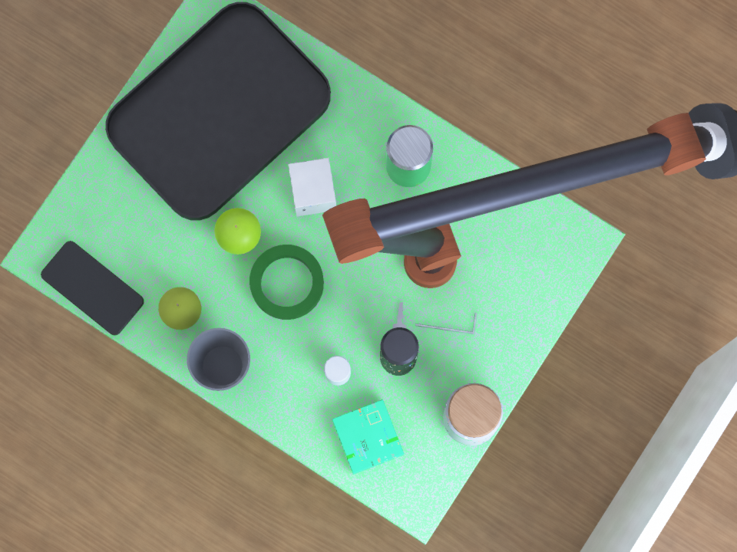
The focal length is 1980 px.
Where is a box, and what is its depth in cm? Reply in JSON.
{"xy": [368, 437], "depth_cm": 281.5}
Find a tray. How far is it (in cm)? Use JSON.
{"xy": [218, 110], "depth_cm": 292.1}
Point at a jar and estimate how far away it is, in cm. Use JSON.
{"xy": [473, 414], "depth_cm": 272.8}
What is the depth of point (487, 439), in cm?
280.2
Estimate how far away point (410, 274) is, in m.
2.850
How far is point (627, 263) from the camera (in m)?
3.517
